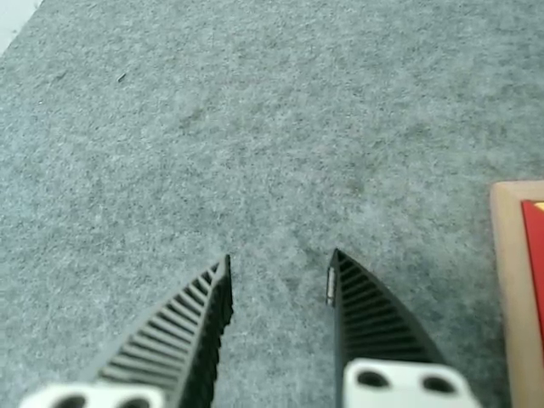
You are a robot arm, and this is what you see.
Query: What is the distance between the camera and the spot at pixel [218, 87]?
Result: 9.7 in
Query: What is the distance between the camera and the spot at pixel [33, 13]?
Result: 14.1 in
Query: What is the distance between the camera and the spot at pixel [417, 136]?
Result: 7.2 in
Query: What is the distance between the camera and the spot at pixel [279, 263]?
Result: 7.0 in
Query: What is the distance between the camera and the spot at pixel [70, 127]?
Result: 10.6 in
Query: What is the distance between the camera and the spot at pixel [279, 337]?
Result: 6.4 in
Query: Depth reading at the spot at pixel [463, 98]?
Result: 7.3 in
